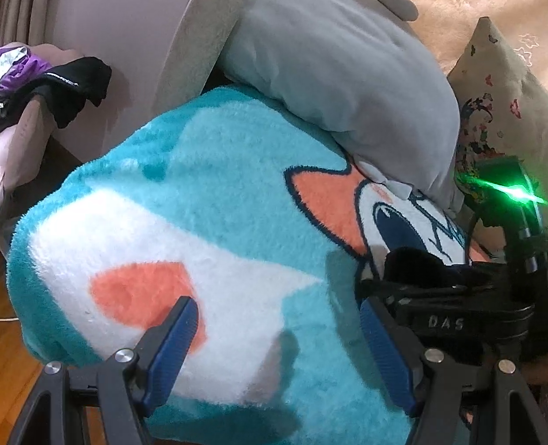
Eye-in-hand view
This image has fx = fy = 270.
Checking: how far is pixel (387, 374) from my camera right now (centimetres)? It's roughly 8.0 centimetres from the lens.
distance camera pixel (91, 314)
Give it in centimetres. Estimated at 10.8 centimetres.
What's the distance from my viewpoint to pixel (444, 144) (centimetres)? About 30.6 centimetres.
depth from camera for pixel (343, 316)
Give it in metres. 0.178 metres, roughly.
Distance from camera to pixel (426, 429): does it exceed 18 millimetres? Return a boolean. true
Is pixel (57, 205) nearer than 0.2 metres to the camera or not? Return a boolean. true
